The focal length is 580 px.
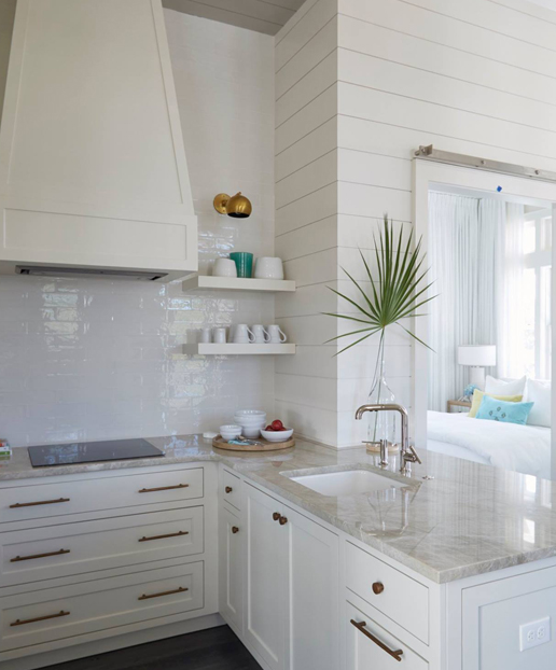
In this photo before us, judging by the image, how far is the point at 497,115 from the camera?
327 cm

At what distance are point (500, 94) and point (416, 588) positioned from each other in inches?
113

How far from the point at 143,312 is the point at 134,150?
89 cm

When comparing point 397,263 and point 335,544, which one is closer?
point 335,544

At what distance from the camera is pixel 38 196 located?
246cm

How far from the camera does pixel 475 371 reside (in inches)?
269

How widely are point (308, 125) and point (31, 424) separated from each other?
2.13 metres

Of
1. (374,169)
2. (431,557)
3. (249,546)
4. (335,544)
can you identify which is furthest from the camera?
(374,169)

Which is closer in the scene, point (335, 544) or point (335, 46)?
point (335, 544)

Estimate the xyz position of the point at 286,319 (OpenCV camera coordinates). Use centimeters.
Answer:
(5, -9, 338)

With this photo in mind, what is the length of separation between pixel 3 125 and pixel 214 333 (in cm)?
139

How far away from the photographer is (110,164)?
2.63m

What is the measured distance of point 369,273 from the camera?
287 centimetres

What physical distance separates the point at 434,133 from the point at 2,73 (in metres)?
2.23

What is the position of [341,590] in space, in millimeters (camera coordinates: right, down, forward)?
(194, 788, 1770)

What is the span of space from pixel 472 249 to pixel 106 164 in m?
5.59

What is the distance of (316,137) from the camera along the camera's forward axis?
9.96 feet

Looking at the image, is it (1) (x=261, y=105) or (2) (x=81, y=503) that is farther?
(1) (x=261, y=105)

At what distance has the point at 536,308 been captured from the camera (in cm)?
647

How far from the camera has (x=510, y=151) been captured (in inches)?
130

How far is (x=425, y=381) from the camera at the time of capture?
302cm

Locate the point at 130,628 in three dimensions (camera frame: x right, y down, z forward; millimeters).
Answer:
(-663, 1325, 2595)

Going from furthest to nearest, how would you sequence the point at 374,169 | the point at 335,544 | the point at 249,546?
the point at 374,169 > the point at 249,546 > the point at 335,544
